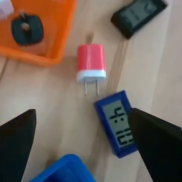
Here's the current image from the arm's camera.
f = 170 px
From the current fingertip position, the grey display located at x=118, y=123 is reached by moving 42 millimetres to the right, 43 millimetres down and 61 millimetres forward.
